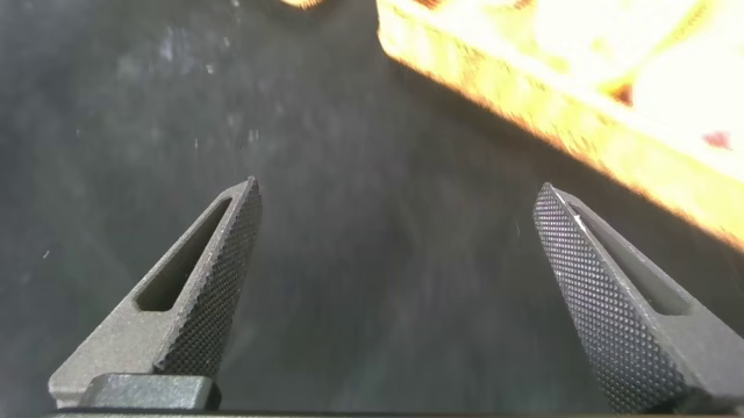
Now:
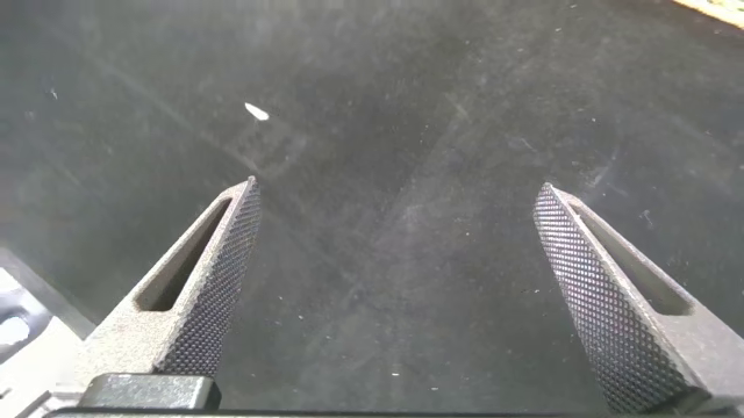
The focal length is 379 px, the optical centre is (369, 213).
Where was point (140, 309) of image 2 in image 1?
on the gripper
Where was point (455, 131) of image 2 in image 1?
[393, 340]
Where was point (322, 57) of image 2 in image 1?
[278, 240]
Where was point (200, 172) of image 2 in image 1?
hidden
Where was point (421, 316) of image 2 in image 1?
out of view
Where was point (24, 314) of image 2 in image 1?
out of view
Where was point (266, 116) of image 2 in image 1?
hidden
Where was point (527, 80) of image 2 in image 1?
[475, 286]
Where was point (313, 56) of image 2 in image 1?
[270, 238]
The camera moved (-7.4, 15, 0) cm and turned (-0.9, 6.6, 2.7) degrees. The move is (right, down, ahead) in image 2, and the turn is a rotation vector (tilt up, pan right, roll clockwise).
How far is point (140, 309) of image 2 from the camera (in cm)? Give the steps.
Same point in image 1: it moves with the camera, so can't triangulate
Depth by eye ~ 8.3 cm
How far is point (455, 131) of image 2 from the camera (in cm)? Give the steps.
Same point in image 1: (393, 340)
Lens distortion: small
Without the rotation = (393, 340) rotated by (0.9, -6.6, -2.7) degrees = (355, 333)
Parallax in y = 333 - 131 = 202 px
Pixels from centre = 333 - 213 = 120 px
Depth = (focal length * move down - pixels from centre * move ahead) / parallax = (379 * 15 - 120 * 0) / 202 = (5685 - 0) / 202 = 5685 / 202 = 28.1 cm
